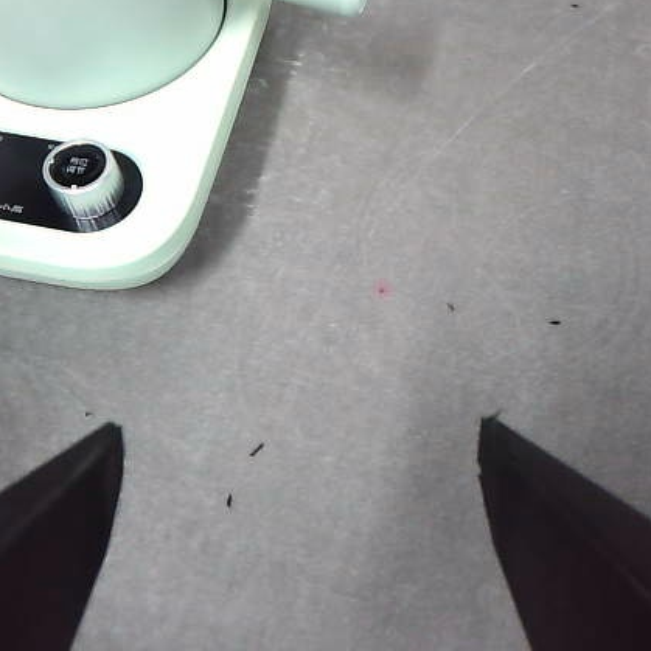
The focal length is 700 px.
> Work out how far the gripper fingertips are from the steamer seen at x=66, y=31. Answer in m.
0.269 metres
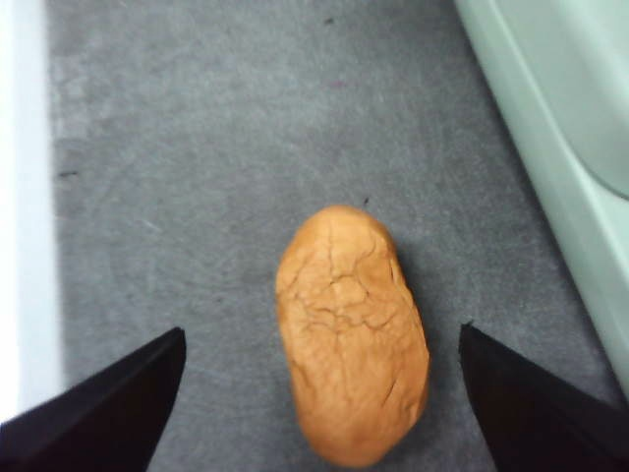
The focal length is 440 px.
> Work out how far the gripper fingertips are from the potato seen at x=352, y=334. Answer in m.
0.025 metres
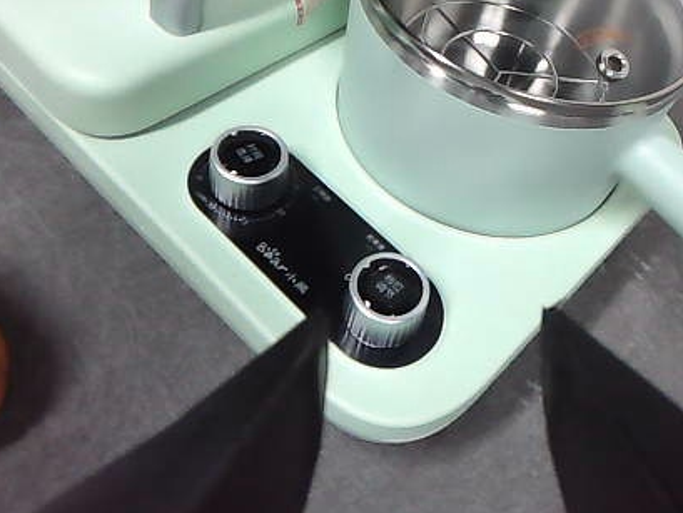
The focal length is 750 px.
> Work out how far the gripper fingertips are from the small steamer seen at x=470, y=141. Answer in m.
0.184 metres
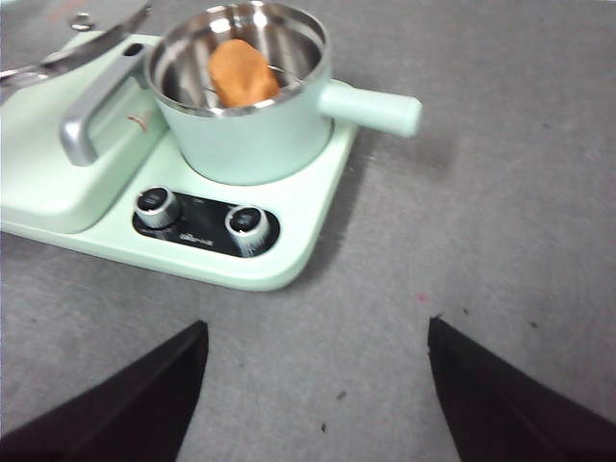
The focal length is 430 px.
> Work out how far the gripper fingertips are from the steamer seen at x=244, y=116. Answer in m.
0.244 metres
